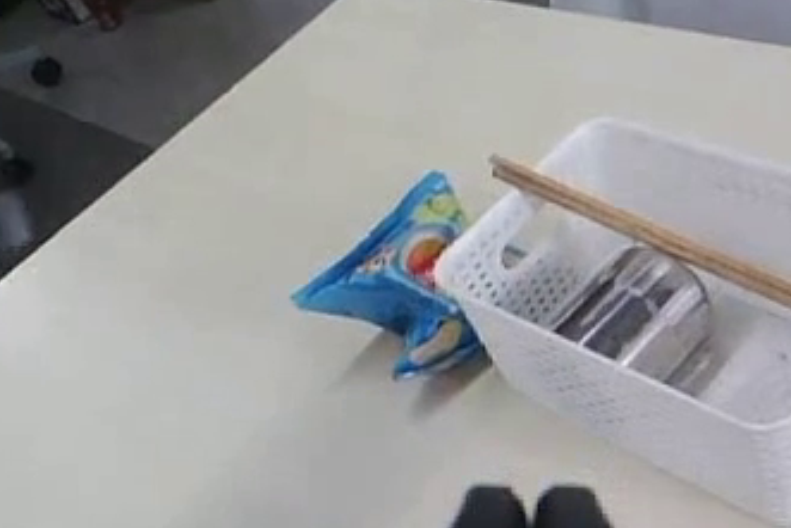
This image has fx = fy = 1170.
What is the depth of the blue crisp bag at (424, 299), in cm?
68.9
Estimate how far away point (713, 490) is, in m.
0.566
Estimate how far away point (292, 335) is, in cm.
74.6
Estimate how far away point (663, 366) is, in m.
0.593
